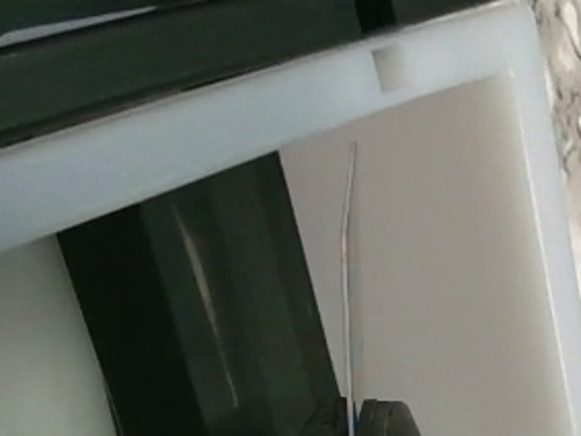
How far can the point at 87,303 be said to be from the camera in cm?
19.2

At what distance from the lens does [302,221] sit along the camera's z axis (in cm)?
21.3

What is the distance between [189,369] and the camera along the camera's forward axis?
0.203 metres

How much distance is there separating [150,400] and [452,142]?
3.49 inches

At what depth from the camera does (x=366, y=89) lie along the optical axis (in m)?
0.136

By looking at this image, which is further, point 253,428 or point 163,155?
point 253,428

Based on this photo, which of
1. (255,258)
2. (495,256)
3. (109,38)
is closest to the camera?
(109,38)

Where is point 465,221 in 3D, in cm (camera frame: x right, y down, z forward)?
(3.3, 0.1, 16.7)

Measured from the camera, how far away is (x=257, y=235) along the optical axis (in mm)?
211

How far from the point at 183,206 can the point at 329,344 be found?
2.01 inches

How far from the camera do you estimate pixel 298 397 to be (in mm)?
219

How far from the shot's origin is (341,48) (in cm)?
13.4

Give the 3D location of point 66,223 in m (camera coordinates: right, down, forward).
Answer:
(-0.026, 0.001, 0.111)

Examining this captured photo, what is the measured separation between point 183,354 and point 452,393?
61mm

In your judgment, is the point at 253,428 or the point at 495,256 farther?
the point at 253,428

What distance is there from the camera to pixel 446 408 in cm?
18.6

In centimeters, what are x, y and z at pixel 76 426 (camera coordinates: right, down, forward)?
(-4.5, 4.5, 19.3)

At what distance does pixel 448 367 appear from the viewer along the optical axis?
7.20 inches

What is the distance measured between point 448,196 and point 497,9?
0.036m

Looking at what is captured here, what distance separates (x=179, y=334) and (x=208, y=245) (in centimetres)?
2.1

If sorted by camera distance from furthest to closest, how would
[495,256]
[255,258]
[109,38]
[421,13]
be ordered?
[255,258] > [495,256] > [421,13] > [109,38]

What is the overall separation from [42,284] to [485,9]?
104 mm

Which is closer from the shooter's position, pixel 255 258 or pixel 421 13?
pixel 421 13
